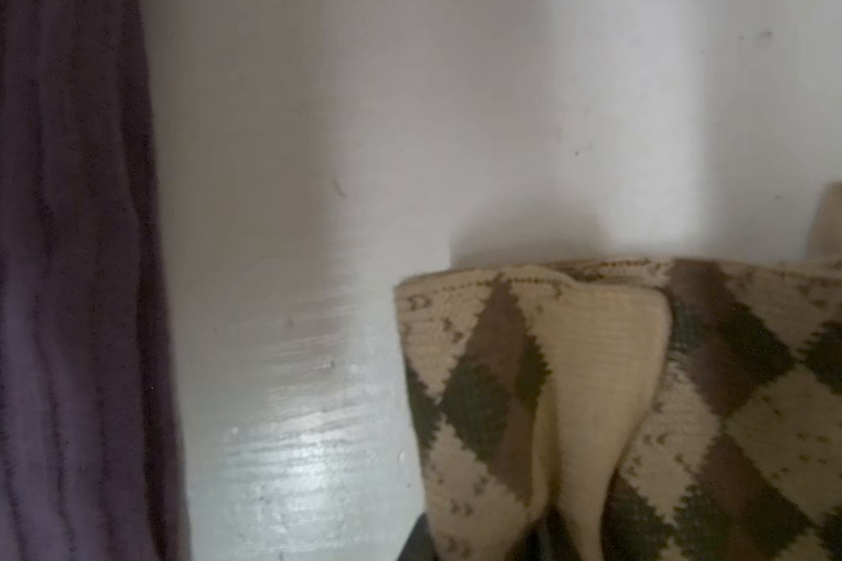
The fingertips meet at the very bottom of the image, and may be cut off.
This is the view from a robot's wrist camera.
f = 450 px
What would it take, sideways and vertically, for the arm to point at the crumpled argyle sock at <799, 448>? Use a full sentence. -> The end effector points straight at the crumpled argyle sock at <799, 448> after shifting 0.066 m right and 0.018 m up.
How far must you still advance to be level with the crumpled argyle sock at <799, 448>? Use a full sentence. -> Ignoring sideways offset, the crumpled argyle sock at <799, 448> is ahead of the fingertips along the approach axis by 0.006 m.
